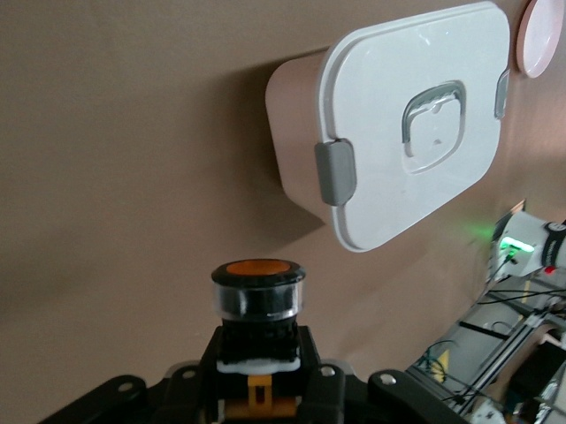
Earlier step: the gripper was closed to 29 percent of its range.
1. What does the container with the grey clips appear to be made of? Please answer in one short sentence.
The container appears to be made of plastic.
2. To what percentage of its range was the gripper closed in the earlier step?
29 percent
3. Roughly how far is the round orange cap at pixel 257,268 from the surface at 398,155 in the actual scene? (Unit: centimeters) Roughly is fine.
28
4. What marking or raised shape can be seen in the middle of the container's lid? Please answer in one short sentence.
The middle of the lid has a rounded square outline with a grey arched piece along one side.
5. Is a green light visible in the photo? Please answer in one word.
Yes
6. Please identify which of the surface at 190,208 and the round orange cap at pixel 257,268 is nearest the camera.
round orange cap at pixel 257,268
